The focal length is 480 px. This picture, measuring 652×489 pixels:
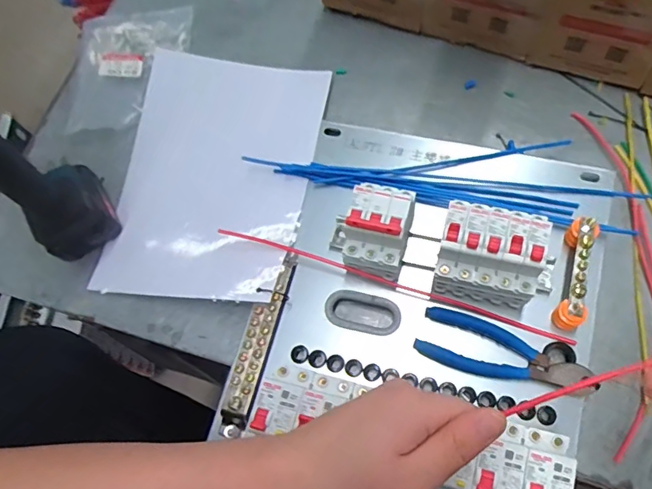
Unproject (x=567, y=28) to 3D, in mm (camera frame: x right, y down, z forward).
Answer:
(257, -224, 520)

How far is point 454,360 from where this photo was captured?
42.3cm

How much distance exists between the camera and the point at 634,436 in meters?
0.391

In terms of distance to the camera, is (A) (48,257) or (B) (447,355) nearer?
(B) (447,355)

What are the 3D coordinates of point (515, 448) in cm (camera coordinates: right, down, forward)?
(14.3, 15.3, 33.1)

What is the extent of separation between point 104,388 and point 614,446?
1.670ft

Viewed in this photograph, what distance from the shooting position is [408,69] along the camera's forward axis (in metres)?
0.598

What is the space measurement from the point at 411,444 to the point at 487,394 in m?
0.205

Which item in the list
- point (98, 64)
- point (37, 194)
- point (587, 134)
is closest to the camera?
point (37, 194)

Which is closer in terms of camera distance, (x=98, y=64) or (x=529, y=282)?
(x=529, y=282)

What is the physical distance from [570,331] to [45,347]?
0.474 meters

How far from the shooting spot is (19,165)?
42.2 cm

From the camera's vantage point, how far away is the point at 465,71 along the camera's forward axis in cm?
58.6

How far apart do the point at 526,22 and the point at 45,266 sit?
0.559 metres

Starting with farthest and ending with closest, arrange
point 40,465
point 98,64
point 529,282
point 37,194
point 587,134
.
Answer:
1. point 98,64
2. point 587,134
3. point 37,194
4. point 529,282
5. point 40,465

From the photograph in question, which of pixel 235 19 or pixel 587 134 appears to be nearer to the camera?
pixel 587 134

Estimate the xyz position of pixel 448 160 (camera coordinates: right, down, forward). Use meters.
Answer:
(0.132, -0.086, 0.515)

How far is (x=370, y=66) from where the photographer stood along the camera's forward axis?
1.981 feet

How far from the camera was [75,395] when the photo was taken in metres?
0.496

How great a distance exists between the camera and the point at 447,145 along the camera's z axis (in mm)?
530

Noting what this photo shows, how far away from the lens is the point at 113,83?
0.613 m

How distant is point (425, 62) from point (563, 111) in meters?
0.171

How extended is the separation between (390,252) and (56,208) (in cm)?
30.9
